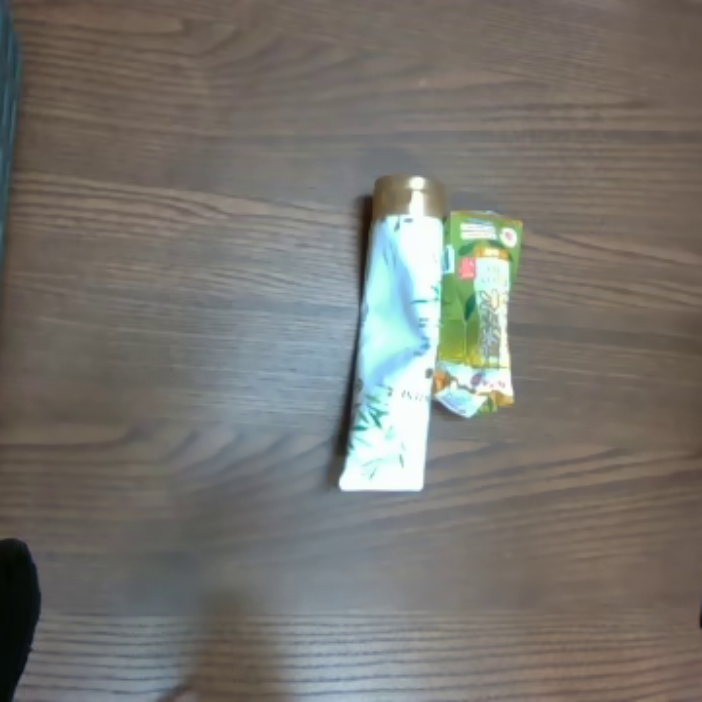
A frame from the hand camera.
Of the two sideways gaps around the green packet at (484, 234), is the gap to the left border the smaller one? Answer: No.
If you stood behind the camera looking the way it points, which hand would be on the side of the green packet at (484, 234): left or right? Answer: Right.
